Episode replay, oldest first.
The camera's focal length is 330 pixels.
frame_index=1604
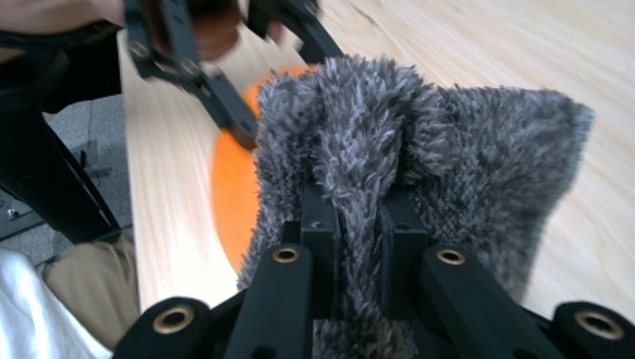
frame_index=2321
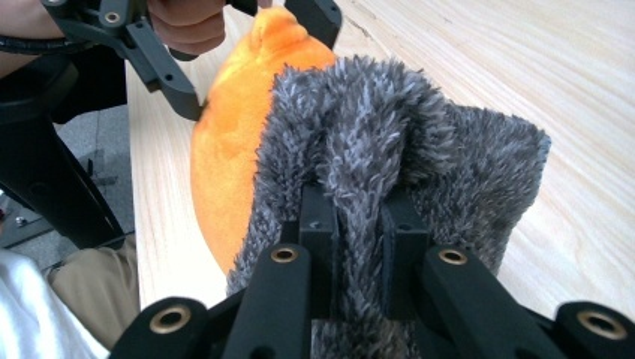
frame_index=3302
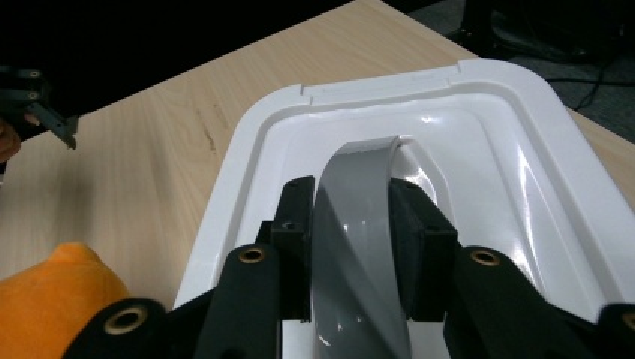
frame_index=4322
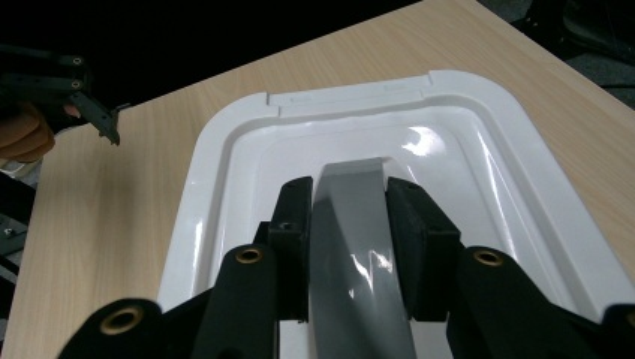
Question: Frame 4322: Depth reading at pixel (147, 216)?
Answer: 32.8 cm

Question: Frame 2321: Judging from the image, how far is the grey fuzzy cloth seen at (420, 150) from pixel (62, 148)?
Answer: 44.3 cm

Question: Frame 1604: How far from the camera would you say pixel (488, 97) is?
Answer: 8.6 cm

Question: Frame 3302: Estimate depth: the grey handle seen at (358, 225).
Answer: 8.4 cm

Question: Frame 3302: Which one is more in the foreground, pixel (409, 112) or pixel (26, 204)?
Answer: pixel (409, 112)

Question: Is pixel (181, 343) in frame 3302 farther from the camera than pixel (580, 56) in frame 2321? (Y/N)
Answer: N

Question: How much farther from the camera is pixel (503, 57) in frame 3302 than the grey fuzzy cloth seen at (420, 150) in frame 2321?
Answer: 138.5 cm

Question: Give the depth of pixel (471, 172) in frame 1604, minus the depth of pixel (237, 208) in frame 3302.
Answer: -7.4 cm

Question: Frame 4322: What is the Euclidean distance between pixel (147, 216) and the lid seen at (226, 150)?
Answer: 20.6 cm

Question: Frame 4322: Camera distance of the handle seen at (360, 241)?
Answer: 8.4 cm

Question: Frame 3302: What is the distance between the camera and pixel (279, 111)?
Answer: 19.4 cm

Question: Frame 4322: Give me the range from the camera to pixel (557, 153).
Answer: 29.3 cm

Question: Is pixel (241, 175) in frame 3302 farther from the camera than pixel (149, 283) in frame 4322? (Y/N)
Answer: N

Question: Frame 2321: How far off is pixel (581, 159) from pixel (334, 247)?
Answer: 22.7 cm

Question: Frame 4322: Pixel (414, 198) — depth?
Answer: 8.6 cm

